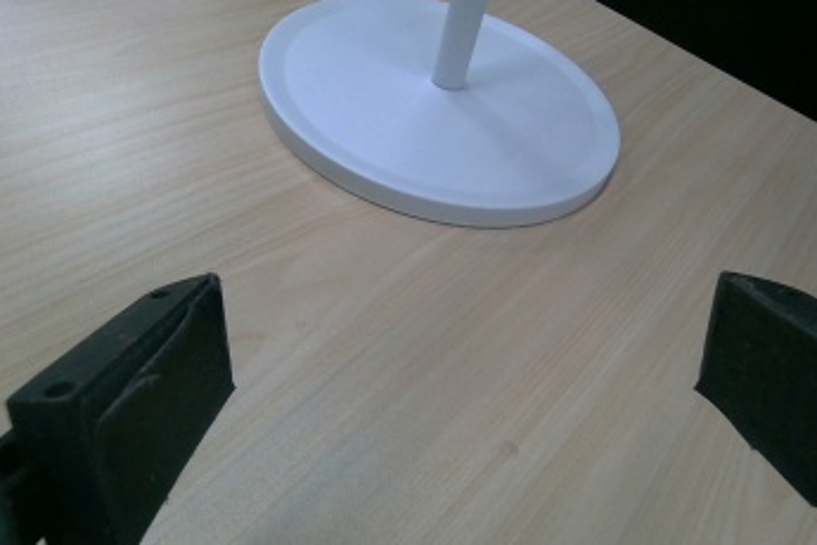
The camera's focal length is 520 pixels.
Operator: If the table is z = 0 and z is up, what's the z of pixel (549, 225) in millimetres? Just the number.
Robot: 0
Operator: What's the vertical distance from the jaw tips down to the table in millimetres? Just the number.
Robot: 76
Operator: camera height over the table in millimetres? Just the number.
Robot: 163
